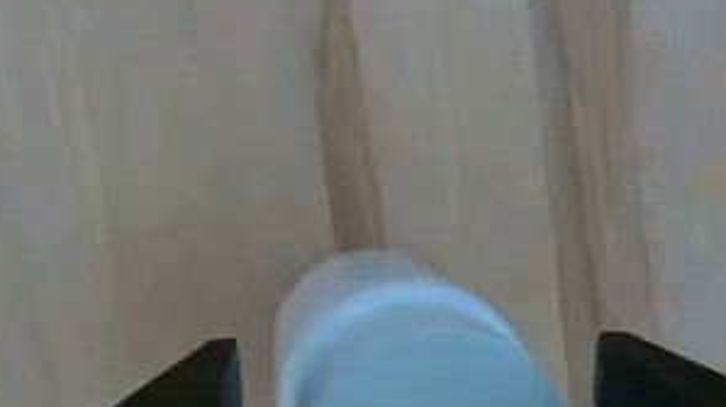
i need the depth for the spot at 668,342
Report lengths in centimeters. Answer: The spot at 668,342 sits about 17.6 centimetres away.
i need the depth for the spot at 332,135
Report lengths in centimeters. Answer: The spot at 332,135 sits about 16.5 centimetres away.
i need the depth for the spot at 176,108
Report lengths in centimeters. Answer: The spot at 176,108 sits about 16.1 centimetres away.
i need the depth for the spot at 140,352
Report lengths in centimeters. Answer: The spot at 140,352 sits about 16.1 centimetres away.
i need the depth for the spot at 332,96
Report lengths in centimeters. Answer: The spot at 332,96 sits about 16.5 centimetres away.
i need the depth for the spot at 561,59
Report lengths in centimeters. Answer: The spot at 561,59 sits about 17.1 centimetres away.
